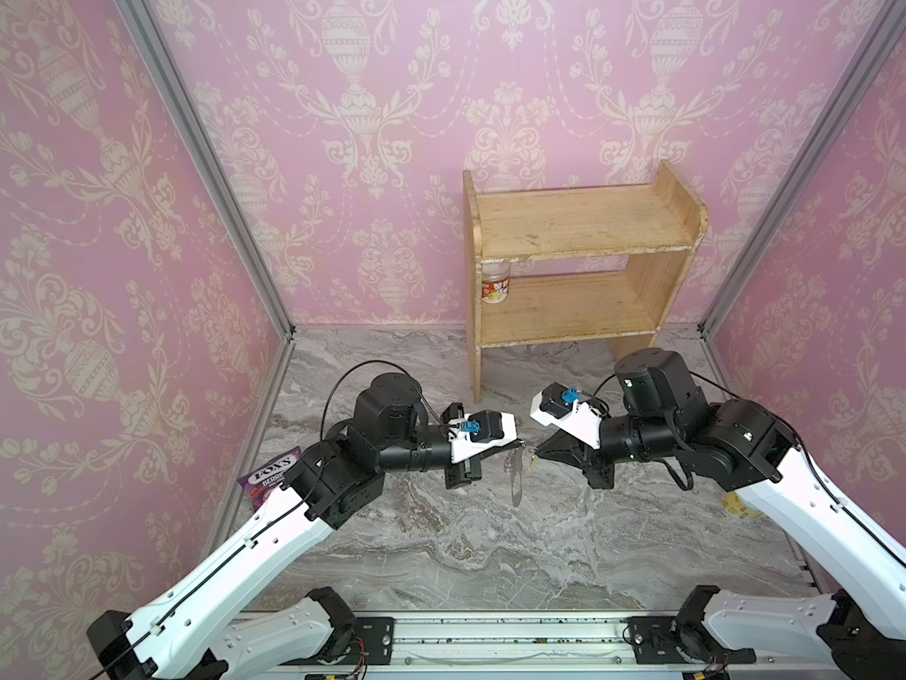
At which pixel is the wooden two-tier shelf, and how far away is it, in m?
(624, 311), 0.971 m
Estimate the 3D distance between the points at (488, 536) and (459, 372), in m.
0.425
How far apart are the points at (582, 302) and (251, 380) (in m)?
0.831
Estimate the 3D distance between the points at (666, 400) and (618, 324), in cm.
51.0
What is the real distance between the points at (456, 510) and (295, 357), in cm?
61.0
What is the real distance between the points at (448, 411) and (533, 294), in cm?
52.4
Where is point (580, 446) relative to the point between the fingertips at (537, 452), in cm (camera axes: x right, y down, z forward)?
4.3, -2.0, -6.9
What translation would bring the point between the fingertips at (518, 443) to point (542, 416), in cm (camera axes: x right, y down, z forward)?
2.0, -4.7, -8.0
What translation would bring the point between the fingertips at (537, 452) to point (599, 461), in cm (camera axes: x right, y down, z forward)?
6.4, -0.4, -8.1
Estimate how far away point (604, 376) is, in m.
1.130
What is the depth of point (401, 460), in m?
0.519
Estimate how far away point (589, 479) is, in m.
0.557
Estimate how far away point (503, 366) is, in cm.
115.1
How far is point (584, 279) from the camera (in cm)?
104.3
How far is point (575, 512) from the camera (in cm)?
89.4
